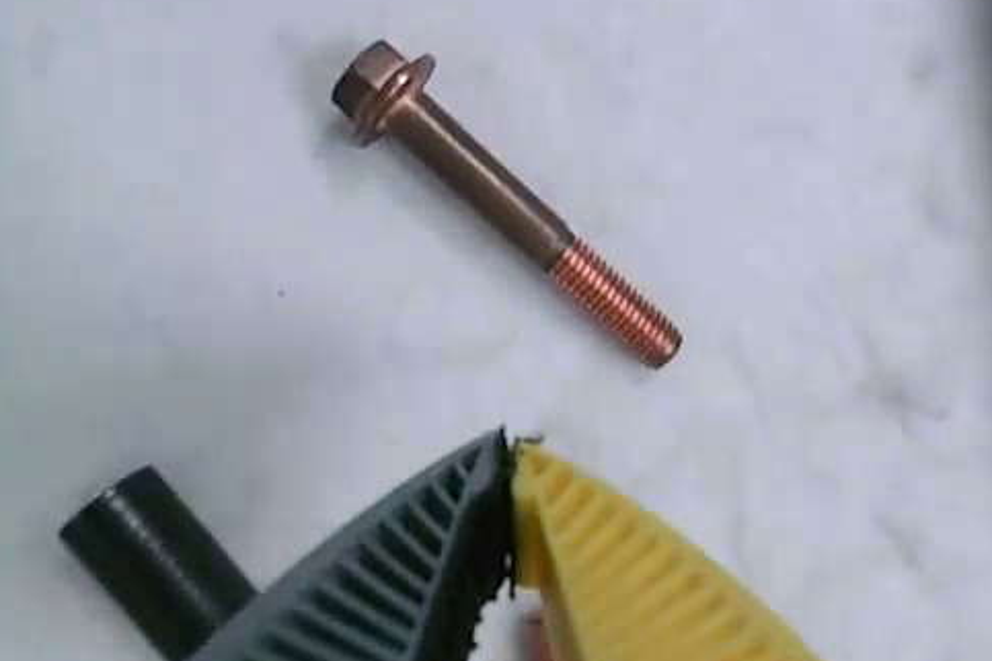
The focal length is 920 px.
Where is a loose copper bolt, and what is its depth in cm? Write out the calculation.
Position in the image: (502, 200)
Endpoints: (357, 54), (626, 351)
Size in the image = sqrt((626 - 357)^2 + (351 - 54)^2) = 401 px
True size: about 7.1 cm
Depth = focal length * true size / size in the image = 920 * 7.1 / 401 = 16.3 cm
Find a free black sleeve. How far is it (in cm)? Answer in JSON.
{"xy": [153, 563], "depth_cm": 15.3}
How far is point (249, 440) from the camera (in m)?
0.169
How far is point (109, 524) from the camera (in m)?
0.152
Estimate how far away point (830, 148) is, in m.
0.177
